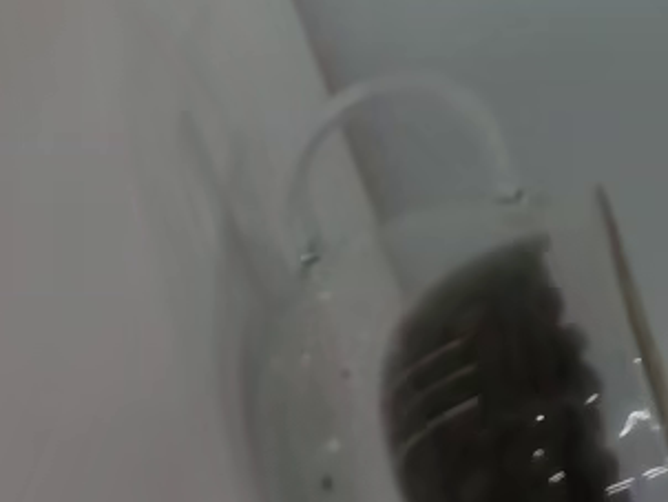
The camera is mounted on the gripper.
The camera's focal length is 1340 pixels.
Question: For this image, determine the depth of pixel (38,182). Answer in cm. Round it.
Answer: 20

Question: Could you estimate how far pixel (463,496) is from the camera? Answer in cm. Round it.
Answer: 23

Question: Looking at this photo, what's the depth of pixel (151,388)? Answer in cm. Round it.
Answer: 22

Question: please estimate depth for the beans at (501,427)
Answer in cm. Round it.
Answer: 23

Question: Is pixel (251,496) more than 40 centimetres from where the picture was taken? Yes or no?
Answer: no

